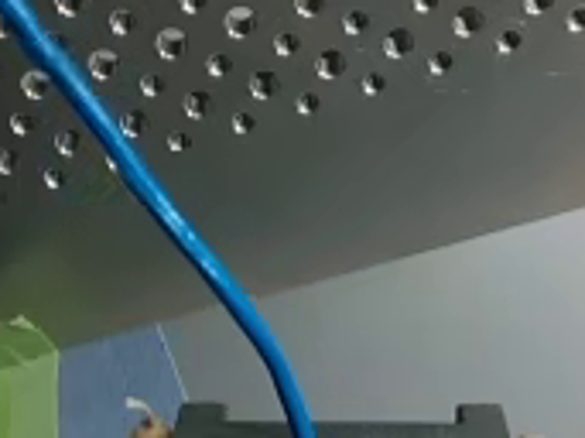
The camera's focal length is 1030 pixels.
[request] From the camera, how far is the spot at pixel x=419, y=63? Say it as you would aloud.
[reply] three hundred one millimetres
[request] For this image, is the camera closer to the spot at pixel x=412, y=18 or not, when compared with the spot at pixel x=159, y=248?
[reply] yes
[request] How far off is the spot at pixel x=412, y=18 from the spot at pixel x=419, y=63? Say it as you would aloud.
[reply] fourteen millimetres
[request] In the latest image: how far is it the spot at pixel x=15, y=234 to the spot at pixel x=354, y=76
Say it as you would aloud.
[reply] one hundred eighteen millimetres
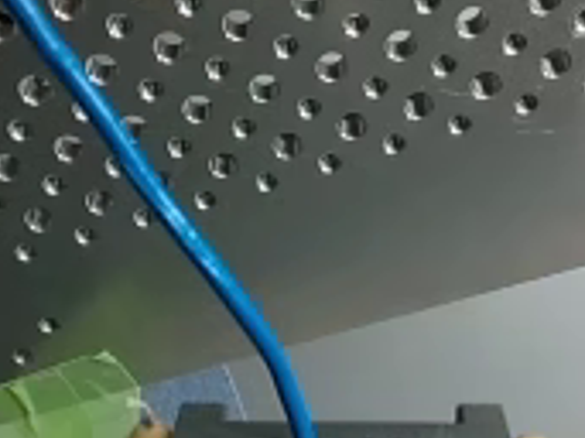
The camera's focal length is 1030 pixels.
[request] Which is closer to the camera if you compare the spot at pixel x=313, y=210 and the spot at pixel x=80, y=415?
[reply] the spot at pixel x=313, y=210
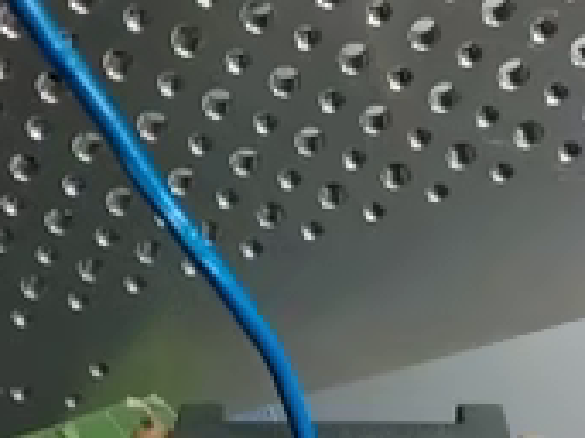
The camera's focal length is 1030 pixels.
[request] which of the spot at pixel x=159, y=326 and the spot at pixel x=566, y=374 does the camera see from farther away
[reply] the spot at pixel x=566, y=374
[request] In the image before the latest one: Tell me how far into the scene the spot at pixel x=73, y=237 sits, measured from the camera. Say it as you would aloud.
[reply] three hundred twenty-six millimetres
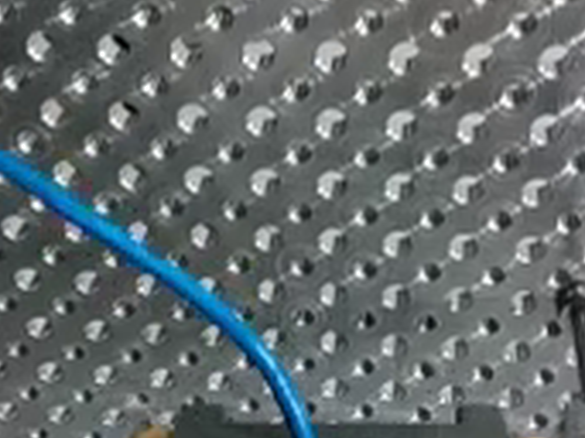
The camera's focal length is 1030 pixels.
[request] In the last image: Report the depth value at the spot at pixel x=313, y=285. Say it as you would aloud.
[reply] three hundred twenty-seven millimetres
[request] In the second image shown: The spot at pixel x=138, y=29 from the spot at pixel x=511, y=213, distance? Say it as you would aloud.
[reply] one hundred twenty-eight millimetres
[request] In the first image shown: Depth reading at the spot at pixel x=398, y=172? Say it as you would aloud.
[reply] three hundred twenty-four millimetres
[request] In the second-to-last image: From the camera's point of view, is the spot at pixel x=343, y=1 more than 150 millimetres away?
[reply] yes
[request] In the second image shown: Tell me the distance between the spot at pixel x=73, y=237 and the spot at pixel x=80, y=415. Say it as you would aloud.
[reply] eighty-one millimetres
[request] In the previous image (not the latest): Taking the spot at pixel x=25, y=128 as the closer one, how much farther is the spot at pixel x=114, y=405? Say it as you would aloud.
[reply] sixty-five millimetres
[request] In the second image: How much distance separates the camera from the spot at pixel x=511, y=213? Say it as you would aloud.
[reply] three hundred twenty-six millimetres
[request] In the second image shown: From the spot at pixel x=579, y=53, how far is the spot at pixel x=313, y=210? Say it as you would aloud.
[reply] ninety-one millimetres
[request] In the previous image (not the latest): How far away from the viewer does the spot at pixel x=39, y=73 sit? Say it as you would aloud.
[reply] two hundred eighty-eight millimetres
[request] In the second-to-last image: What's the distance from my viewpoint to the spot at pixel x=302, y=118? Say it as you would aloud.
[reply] two hundred ninety-six millimetres
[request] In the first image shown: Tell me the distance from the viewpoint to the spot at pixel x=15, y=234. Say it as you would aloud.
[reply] three hundred thirty millimetres
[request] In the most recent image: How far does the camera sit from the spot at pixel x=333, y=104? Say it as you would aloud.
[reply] two hundred ninety-three millimetres
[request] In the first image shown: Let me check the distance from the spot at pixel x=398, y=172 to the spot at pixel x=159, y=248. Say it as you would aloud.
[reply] eighty-one millimetres
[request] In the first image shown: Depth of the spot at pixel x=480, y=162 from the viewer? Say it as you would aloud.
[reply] three hundred twenty-three millimetres
